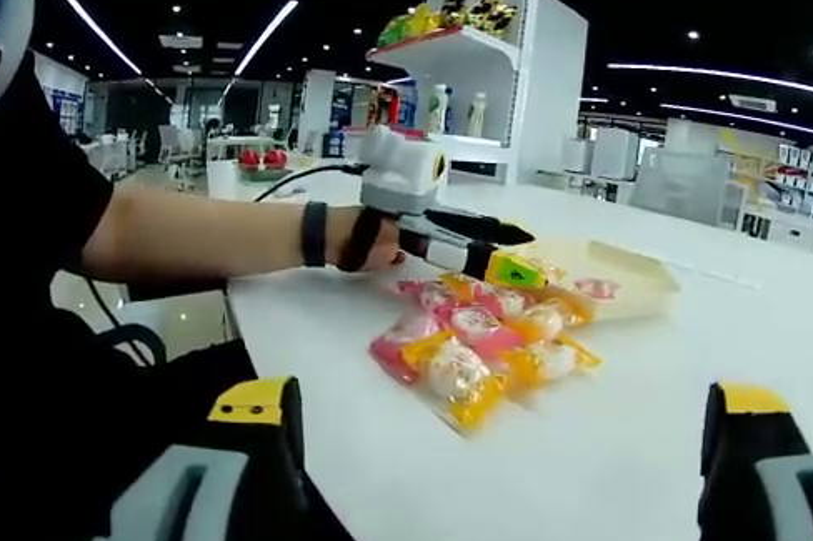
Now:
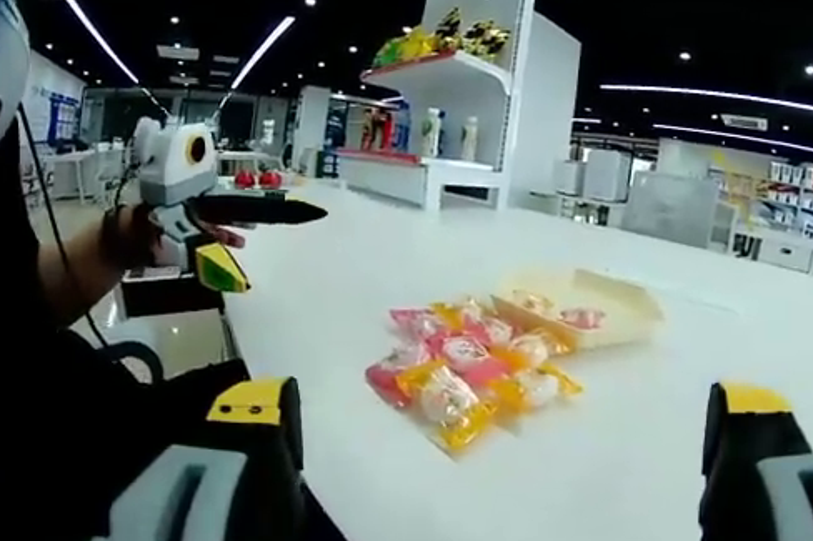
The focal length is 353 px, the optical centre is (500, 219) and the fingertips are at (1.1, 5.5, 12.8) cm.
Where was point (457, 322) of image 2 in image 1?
[467, 292]
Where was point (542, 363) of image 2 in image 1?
[557, 334]
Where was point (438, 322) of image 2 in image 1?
[447, 291]
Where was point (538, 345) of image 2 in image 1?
[553, 315]
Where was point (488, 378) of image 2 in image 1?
[500, 350]
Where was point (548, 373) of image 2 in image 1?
[564, 344]
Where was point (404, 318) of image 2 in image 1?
[411, 290]
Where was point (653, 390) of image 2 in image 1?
[671, 363]
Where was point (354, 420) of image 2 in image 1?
[357, 397]
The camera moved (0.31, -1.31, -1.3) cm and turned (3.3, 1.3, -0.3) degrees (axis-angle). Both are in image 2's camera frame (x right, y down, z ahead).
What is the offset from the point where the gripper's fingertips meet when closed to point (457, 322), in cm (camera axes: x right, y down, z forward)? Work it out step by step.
Match in image 1: (467, 292)
Lens distortion: small
Corrected for the turn = (467, 292) rotated by (-3.3, -1.3, 0.3) degrees = (458, 313)
Shift in y = 313 − 322 = -9 px, too small to triangulate
Estimated depth ≈ 32.8 cm
Right of the camera ≈ -4.1 cm
Down from the camera ≈ 9.9 cm
From the fingertips = (right, down, depth) − fingertips = (-4.1, 9.9, 32.8) − (1.1, 5.5, 12.8) = (-5.2, 4.4, 20.0) cm
Between the fingers? no
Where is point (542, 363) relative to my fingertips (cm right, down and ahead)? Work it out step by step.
Match in image 1: (557, 334)
Lens distortion: small
Corrected for the turn = (557, 334) rotated by (-3.3, -1.3, 0.3) degrees = (549, 357)
Shift in x = 549 − 542 = 7 px, too small to triangulate
Estimated depth ≈ 28.4 cm
Right of the camera ≈ 3.6 cm
Down from the camera ≈ 12.4 cm
From the fingertips = (right, down, depth) − fingertips = (3.6, 12.4, 28.4) − (1.1, 5.5, 12.8) = (2.5, 6.9, 15.6) cm
Between the fingers? no
